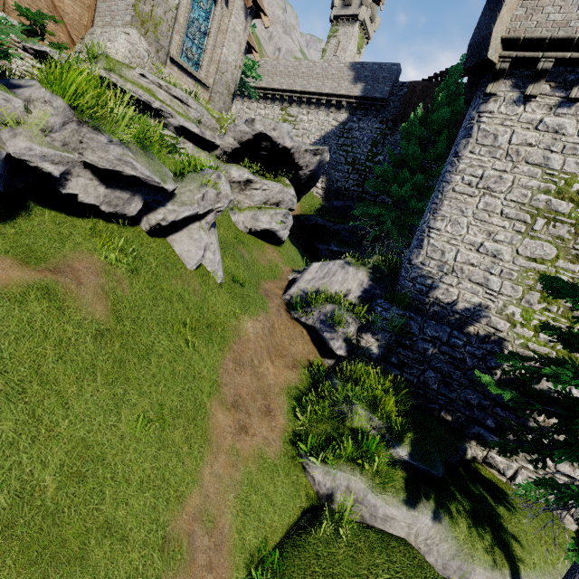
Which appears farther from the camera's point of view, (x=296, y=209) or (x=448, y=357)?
(x=296, y=209)

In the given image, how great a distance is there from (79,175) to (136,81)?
858 centimetres

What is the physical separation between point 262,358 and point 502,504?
690 cm

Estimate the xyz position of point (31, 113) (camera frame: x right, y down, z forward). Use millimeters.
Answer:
(-4367, -2975, 4895)

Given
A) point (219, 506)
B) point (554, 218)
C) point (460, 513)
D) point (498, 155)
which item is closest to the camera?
point (219, 506)

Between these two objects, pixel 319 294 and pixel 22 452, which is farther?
pixel 319 294

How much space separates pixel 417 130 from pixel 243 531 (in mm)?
18358

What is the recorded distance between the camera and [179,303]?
7148mm

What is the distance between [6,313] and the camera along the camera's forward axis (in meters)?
4.29

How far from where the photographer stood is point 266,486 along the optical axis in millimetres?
6078

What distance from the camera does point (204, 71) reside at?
586 inches

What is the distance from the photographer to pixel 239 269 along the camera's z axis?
1065cm

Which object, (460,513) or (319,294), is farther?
(319,294)

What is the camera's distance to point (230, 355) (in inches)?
297

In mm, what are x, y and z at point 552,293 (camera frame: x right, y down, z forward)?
(5213, 81, 5742)

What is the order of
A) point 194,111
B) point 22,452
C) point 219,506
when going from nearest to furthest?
point 22,452 → point 219,506 → point 194,111

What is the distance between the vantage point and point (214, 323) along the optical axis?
26.0ft

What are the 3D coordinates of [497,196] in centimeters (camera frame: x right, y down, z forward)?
(619, -276, 862)

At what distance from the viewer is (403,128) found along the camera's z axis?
16.3 metres

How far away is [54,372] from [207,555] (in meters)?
3.86

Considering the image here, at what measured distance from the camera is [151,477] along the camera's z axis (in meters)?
4.73

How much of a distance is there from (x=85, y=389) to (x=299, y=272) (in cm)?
1040

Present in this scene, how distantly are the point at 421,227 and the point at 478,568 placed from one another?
8.79m
